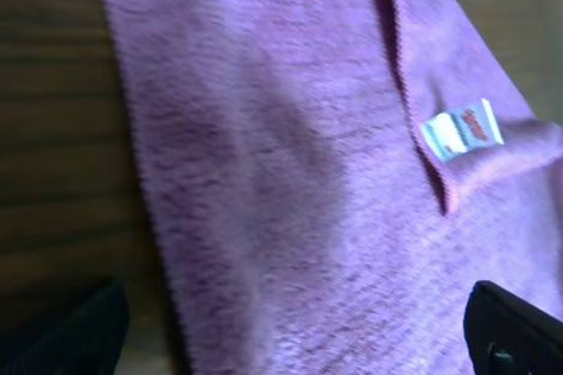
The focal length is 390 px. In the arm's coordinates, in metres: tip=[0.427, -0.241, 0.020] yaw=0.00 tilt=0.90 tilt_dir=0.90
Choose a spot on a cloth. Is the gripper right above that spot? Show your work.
Cloth: at (297, 49)
Spot straight below the gripper: (228, 287)
Gap right in the image ≈ 0.024 m
Gap up in the image ≈ 0.085 m
Image right, in the arm's axes = (cos(yaw), sin(yaw)) = (cos(0.00), sin(0.00)) = (1.000, 0.000)
Image up, in the arm's axes = (-sin(yaw), cos(yaw)) = (0.000, 1.000)
Move = gap right * image right + gap up * image up = 0.024 * (1.000, 0.000) + 0.085 * (0.000, 1.000) = (0.024, 0.085) m
Goal = tip + move = (0.427, -0.241) + (0.024, 0.085) = (0.451, -0.156) m
Distance to move = sqrt(0.024^2 + 0.085^2) = 0.088 m
Lined up (within 0.02 m)? 0.088 >= 0.02, so no
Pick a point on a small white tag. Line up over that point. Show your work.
Small white tag: at (461, 131)
Spot straight below the gripper: (228, 287)
Gap right in the image ≈ 0.114 m
Gap up in the image ≈ 0.067 m
Image right, in the arm's axes = (cos(yaw), sin(yaw)) = (cos(0.00), sin(0.00)) = (1.000, 0.000)
Image up, in the arm's axes = (-sin(yaw), cos(yaw)) = (0.000, 1.000)
Move = gap right * image right + gap up * image up = 0.114 * (1.000, 0.000) + 0.067 * (0.000, 1.000) = (0.114, 0.067) m
Goal = tip + move = (0.427, -0.241) + (0.114, 0.067) = (0.541, -0.174) m
Distance to move = sqrt(0.114^2 + 0.067^2) = 0.132 m
Already lined up (within 0.02 m)? 0.132 >= 0.02, so no
